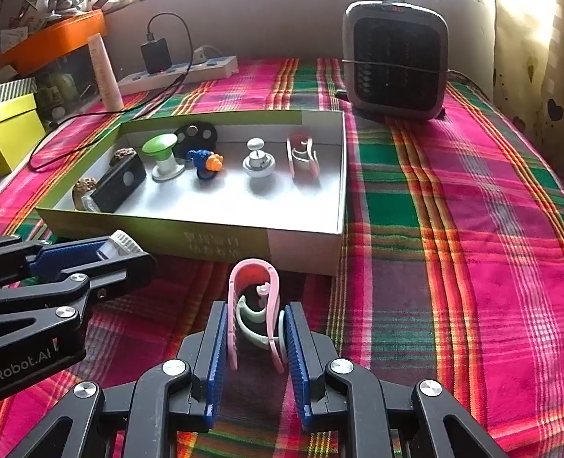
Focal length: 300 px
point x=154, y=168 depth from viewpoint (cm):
25.6
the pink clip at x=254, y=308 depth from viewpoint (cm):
12.0
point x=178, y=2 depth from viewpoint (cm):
48.8
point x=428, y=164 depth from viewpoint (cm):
24.1
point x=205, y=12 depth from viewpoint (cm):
50.6
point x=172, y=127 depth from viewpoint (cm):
27.6
